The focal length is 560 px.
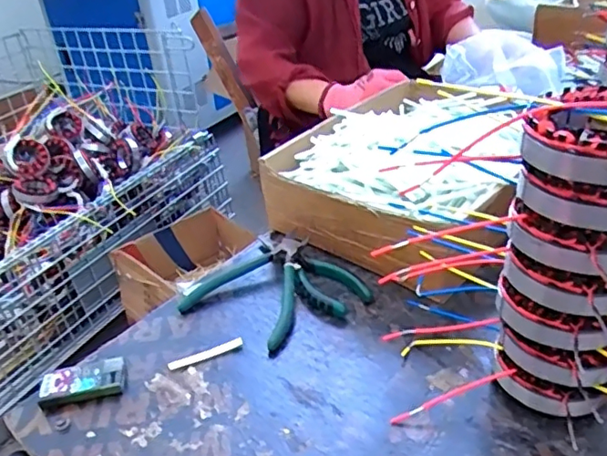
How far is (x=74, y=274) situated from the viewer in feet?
3.85

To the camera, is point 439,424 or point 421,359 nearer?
point 439,424

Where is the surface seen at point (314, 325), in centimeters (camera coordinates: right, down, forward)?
(1.1, 9.1, 52.8)

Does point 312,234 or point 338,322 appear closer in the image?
point 338,322

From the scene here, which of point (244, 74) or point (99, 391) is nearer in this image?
point (99, 391)

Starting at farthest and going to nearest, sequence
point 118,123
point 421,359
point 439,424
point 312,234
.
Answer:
point 118,123 → point 312,234 → point 421,359 → point 439,424

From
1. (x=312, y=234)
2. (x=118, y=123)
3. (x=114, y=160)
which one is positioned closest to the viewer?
(x=312, y=234)

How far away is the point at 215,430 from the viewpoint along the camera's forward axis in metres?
0.44

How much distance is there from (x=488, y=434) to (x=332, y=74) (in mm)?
755

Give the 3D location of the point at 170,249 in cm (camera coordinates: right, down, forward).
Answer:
(-28.7, 4.6, 122.3)

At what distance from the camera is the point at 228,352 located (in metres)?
0.51

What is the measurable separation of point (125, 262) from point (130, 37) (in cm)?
61.4

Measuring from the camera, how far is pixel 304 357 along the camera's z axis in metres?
0.50

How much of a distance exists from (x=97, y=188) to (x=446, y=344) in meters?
0.92

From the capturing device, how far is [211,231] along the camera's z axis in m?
1.25

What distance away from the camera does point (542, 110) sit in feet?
1.11

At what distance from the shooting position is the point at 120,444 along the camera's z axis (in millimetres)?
435

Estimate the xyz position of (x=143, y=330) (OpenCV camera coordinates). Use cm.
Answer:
(-14.9, 9.6, 52.7)

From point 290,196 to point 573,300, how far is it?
323mm

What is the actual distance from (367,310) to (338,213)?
0.341 feet

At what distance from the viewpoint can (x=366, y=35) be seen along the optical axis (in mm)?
1028

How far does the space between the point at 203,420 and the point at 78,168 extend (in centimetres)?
96.1

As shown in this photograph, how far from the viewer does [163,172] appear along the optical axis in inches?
52.90
